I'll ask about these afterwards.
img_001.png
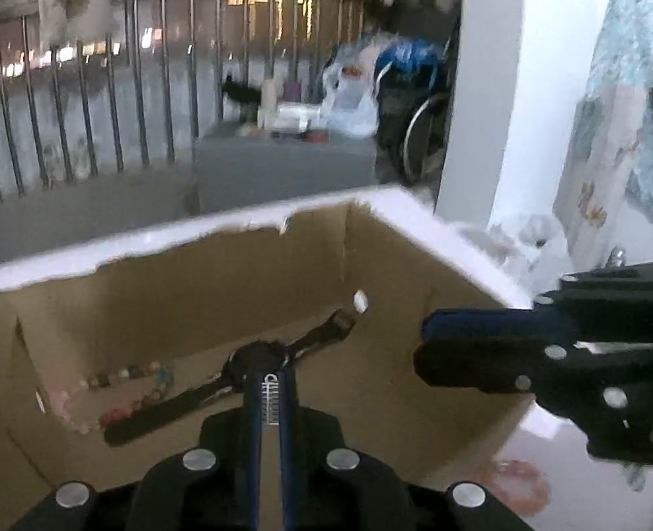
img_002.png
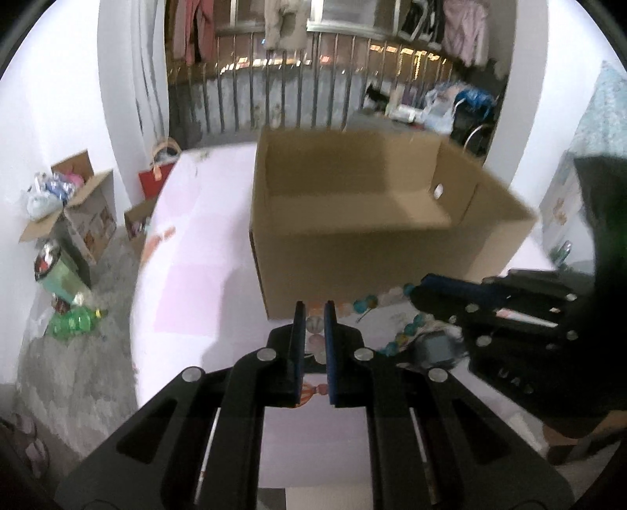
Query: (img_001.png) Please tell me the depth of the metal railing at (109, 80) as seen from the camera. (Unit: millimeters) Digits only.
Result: 1779
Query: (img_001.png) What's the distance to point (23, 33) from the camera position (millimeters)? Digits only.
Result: 1370
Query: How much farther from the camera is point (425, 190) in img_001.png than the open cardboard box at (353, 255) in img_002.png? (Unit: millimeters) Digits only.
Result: 1584
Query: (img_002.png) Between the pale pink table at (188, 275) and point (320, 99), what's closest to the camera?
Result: pale pink table at (188, 275)
